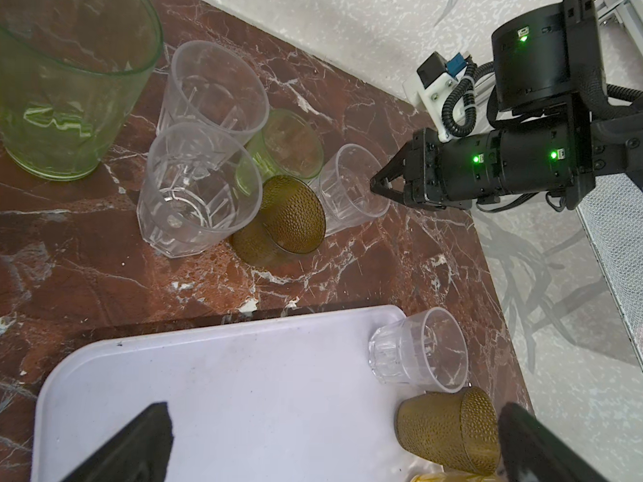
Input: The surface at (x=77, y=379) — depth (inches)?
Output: 9 in
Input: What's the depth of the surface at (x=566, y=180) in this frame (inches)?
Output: 9 in
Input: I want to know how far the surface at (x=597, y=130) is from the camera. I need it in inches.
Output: 8 in
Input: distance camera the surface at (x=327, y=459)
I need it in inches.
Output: 13 in
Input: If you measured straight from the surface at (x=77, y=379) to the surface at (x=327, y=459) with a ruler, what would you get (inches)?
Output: 9 in
